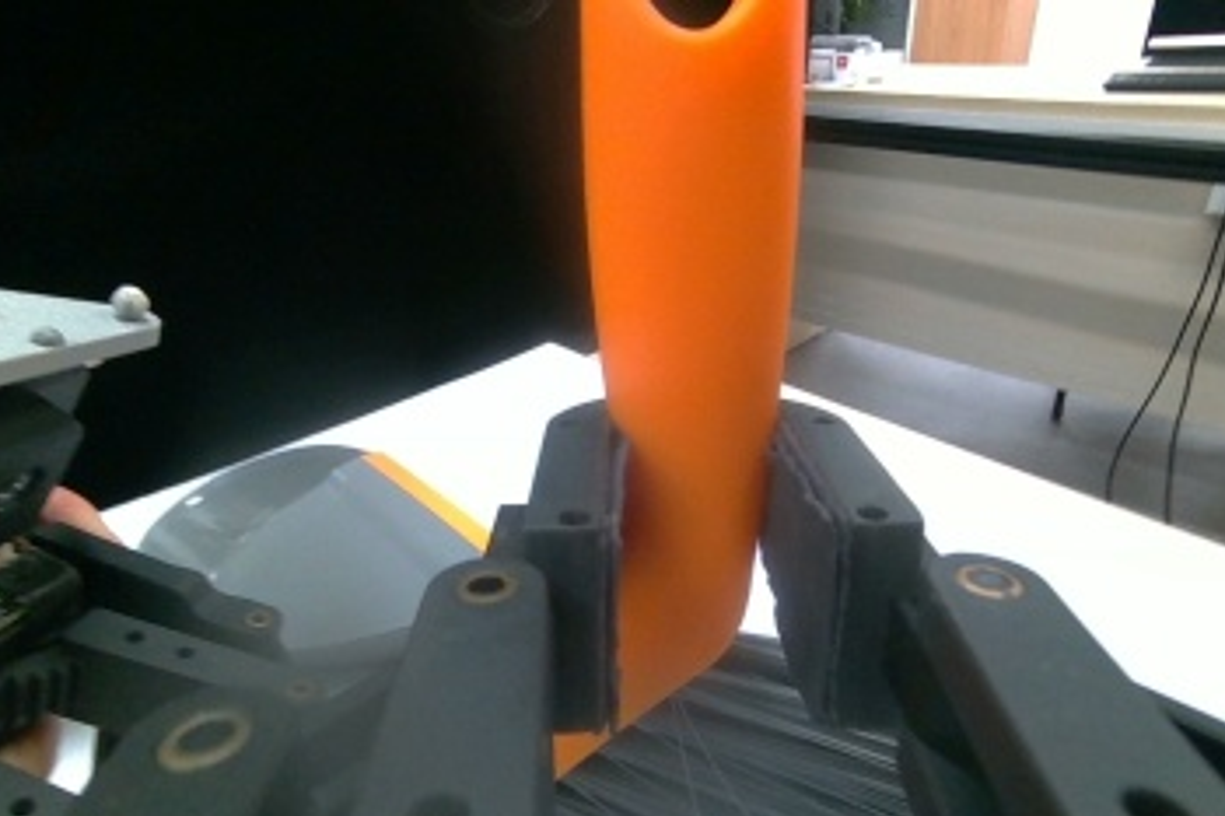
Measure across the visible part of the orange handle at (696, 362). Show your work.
Physical size ~ 2.1 cm
Endpoints: (603, 362), (782, 362)
Size in the image = 782 - 603 = 179 px
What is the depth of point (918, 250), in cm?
145.1
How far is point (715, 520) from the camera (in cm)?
9.6
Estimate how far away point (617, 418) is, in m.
0.094
